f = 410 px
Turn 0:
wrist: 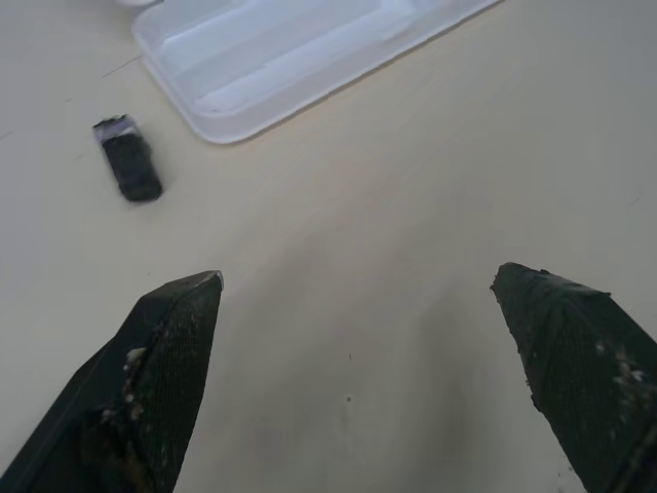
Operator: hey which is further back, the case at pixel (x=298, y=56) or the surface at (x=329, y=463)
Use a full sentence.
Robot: In terms of distance to the camera, between the case at pixel (x=298, y=56) and the surface at (x=329, y=463) the larger belongs to the case at pixel (x=298, y=56).
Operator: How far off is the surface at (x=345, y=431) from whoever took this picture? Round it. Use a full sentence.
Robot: From the lens, the surface at (x=345, y=431) is about 12 centimeters away.
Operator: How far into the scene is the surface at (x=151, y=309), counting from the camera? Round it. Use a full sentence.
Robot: The z-distance from the camera to the surface at (x=151, y=309) is 7 centimeters.
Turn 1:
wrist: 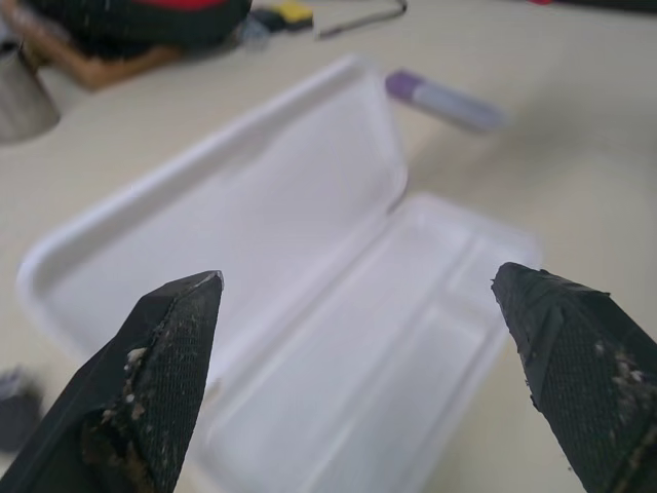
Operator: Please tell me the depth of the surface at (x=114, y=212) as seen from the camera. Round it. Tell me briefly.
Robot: The scene depth at the surface at (x=114, y=212) is 15 centimeters.
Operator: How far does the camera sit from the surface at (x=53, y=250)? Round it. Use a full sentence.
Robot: The distance from the camera to the surface at (x=53, y=250) is 13 centimeters.
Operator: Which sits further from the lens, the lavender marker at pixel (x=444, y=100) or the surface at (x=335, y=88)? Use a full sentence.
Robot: Given the surface at (x=335, y=88) and the lavender marker at pixel (x=444, y=100), the farther one from the lens is the lavender marker at pixel (x=444, y=100).
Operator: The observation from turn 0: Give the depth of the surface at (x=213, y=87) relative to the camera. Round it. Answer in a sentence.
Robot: The distance from the camera to the surface at (x=213, y=87) comes out to 20 centimeters.
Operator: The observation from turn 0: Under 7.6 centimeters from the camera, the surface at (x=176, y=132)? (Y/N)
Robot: N
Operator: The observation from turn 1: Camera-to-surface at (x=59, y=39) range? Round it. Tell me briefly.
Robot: The surface at (x=59, y=39) is at a depth of 44 centimeters.
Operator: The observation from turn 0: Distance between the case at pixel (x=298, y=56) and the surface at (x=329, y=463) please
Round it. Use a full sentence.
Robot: From the case at pixel (x=298, y=56) to the surface at (x=329, y=463) it is 18 centimeters.
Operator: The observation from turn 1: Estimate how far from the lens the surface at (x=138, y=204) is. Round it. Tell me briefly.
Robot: The depth of the surface at (x=138, y=204) is 15 centimeters.
